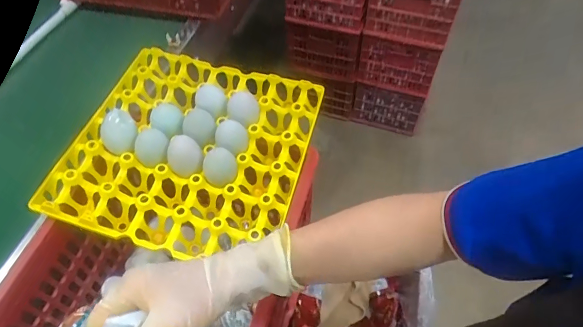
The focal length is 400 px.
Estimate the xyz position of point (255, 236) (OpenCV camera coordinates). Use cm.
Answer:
(-4.3, 8.7, 47.5)

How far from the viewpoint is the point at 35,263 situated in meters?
0.489

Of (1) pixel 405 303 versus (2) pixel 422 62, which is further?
(2) pixel 422 62

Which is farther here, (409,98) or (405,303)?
(409,98)

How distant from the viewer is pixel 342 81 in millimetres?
2150

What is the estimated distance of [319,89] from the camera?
60.7 centimetres

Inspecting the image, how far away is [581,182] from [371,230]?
159 millimetres

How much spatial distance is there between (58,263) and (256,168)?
0.284 m

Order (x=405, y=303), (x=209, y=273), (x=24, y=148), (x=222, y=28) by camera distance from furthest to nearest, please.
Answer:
(x=222, y=28), (x=24, y=148), (x=405, y=303), (x=209, y=273)

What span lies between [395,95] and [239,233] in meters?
1.817

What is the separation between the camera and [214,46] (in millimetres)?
1261

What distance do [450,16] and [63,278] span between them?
2.247m

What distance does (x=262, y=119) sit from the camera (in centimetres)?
58.1

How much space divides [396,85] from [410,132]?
0.854 ft

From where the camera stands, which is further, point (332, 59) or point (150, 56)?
point (332, 59)

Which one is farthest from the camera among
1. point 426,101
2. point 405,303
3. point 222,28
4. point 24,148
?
point 426,101

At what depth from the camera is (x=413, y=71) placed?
2.028 metres

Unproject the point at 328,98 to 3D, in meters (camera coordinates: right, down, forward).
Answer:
(0.212, -0.367, 2.269)

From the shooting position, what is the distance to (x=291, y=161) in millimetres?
556

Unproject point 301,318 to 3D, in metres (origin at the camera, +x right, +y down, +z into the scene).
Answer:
(0.017, 0.282, 0.728)

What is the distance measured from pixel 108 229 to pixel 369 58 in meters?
1.855

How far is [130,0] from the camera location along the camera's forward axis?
3.862 feet

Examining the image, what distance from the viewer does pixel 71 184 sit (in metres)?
0.502
